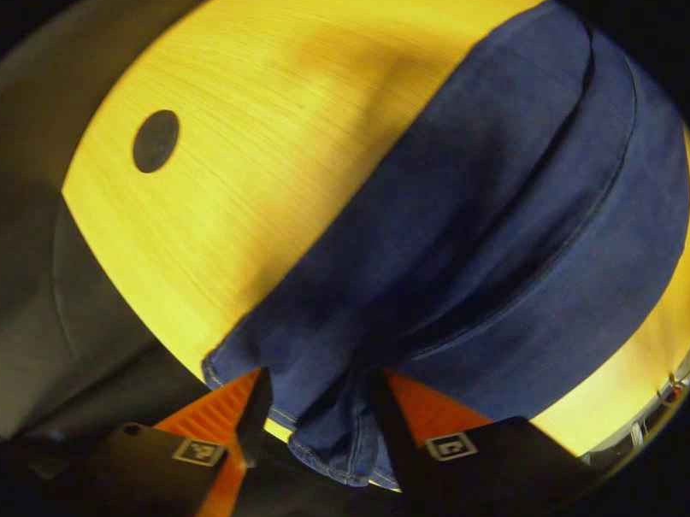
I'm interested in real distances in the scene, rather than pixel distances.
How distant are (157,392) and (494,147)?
0.635m

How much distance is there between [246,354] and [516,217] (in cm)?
17.6

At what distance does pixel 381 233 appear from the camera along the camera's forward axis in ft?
0.421

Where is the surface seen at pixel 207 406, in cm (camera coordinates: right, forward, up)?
(-5.5, 8.7, -7.0)

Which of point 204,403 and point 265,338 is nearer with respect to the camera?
point 204,403

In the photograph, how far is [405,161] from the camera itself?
0.119 meters

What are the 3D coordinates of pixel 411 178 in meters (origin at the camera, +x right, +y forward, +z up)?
(0.032, 0.120, 0.042)

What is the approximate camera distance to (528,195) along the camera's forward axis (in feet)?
0.336

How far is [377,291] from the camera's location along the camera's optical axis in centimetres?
13.5

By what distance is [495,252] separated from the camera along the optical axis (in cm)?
11.4

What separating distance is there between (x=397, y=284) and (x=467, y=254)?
3.8 centimetres

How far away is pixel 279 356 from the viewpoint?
15.3cm

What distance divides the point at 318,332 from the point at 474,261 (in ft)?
0.300

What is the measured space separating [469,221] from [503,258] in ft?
0.085

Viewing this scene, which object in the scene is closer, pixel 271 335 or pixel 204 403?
pixel 204 403

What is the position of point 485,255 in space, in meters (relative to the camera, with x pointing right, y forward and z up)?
(0.065, 0.115, 0.002)

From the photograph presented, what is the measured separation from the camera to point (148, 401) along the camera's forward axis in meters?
0.364

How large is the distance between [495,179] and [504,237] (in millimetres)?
31

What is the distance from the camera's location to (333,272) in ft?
0.453

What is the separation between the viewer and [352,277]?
0.136 m
